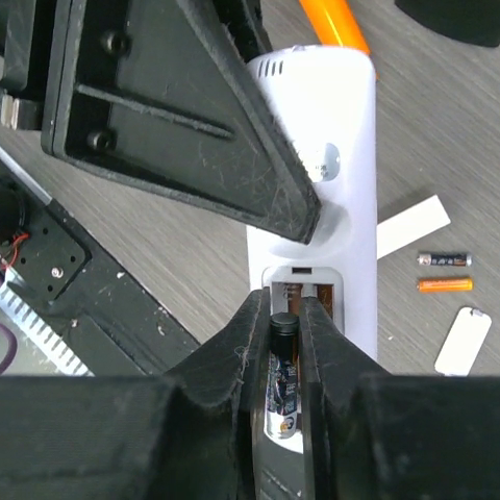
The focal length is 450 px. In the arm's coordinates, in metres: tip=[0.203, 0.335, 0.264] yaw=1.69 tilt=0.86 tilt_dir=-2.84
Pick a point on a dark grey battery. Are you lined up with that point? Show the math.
Dark grey battery: at (282, 382)
Spot straight below the gripper: (283, 302)
Gap right in the image ≈ 0.002 m
Gap up in the image ≈ -0.023 m
Image right, in the arm's axes = (cos(yaw), sin(yaw)) = (cos(1.69), sin(1.69)) = (-0.119, 0.993)
Image up, in the arm's axes = (-sin(yaw), cos(yaw)) = (-0.993, -0.119)
Move = gap right · image right + gap up · image up = 0.002 · (-0.119, 0.993) + (-0.023) · (-0.993, -0.119) = (0.023, 0.005) m
Goal = tip + move = (0.203, 0.335) + (0.023, 0.005) = (0.226, 0.340) m
Distance to move = √(0.023² + 0.005²) = 0.024 m
Lined up (within 0.02 m)? 0.024 ≥ 0.02, so no
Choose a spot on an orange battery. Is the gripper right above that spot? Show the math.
Orange battery: at (432, 285)
Spot straight below the gripper: (283, 302)
Gap right in the image ≈ 0.070 m
Gap up in the image ≈ -0.020 m, ignoring height (the point only appears above the landing spot because of the viewpoint)
Image right, in the arm's axes = (cos(yaw), sin(yaw)) = (cos(1.69), sin(1.69)) = (-0.119, 0.993)
Image up, in the arm's axes = (-sin(yaw), cos(yaw)) = (-0.993, -0.119)
Move = gap right · image right + gap up · image up = 0.070 · (-0.119, 0.993) + (-0.020) · (-0.993, -0.119) = (0.012, 0.072) m
Goal = tip + move = (0.203, 0.335) + (0.012, 0.072) = (0.215, 0.407) m
Distance to move = √(0.012² + 0.072²) = 0.073 m
Lined up (within 0.02 m)? 0.073 ≥ 0.02, so no
